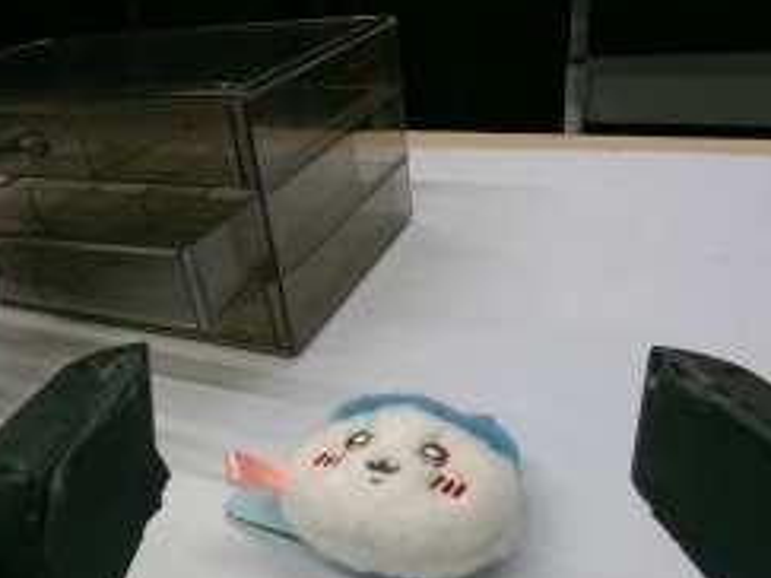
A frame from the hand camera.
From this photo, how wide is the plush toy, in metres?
About 0.073 m.
